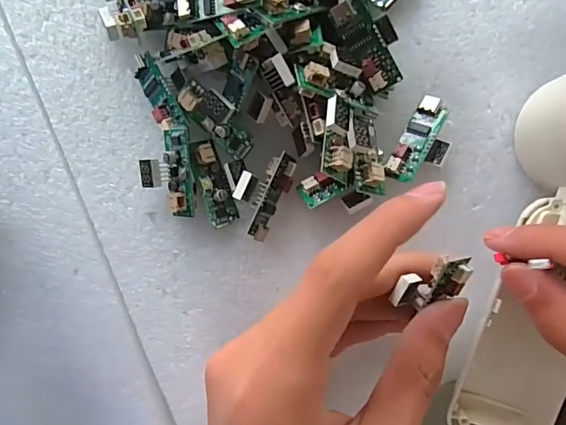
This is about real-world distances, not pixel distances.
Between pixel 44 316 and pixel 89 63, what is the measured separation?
0.115m

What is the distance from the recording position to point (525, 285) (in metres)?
0.165

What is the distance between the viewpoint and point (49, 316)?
0.195 m

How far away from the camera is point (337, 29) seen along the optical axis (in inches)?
6.99

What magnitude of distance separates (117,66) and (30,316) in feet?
0.391

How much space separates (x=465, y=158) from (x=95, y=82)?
17.1 centimetres

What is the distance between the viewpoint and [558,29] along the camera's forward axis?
201mm

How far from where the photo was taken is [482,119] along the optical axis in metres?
0.199

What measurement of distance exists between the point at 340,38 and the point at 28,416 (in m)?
0.219

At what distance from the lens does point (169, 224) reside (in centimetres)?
19.4

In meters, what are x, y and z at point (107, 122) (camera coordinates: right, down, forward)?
(-0.079, -0.040, 0.196)

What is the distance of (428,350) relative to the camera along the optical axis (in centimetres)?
15.2

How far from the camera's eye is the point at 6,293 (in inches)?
7.67

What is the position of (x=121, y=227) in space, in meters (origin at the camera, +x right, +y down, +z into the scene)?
(-0.072, 0.007, 0.194)

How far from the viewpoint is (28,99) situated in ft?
0.641

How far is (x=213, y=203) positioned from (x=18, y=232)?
0.089 m

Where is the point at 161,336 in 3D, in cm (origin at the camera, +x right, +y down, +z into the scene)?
(-5.4, 5.5, 19.2)

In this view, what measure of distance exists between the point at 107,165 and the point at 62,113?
3.0 cm
